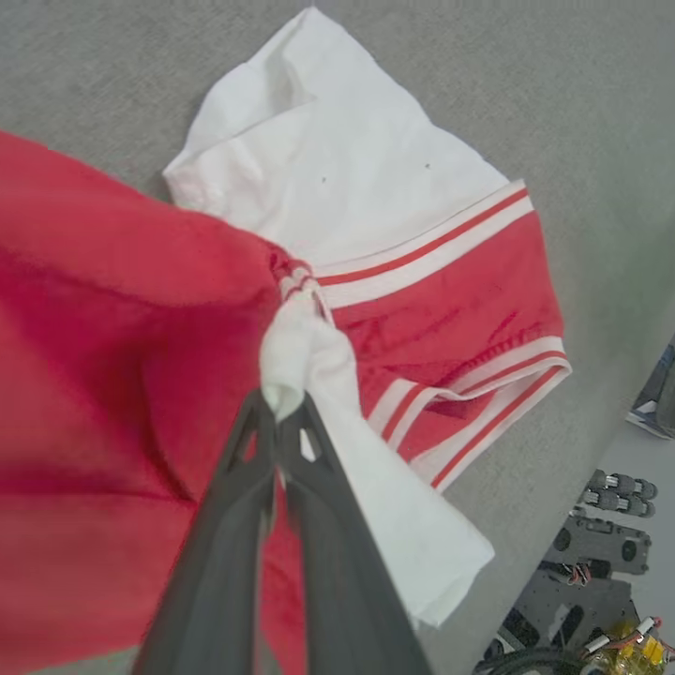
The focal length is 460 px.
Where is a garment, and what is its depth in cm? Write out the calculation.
Pixel: (319, 162)
Endpoints: (238, 66), (534, 404)
Apparent size = √((534 - 238)² + (404 - 66)²) = 449 px
Real size ≈ 20.2 cm
Distance from the camera = focal length × real size / apparent size = 460 × 20.2 / 449 = 20.7 cm
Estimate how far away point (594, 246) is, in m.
0.267
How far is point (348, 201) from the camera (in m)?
0.198
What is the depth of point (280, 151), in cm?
18.9
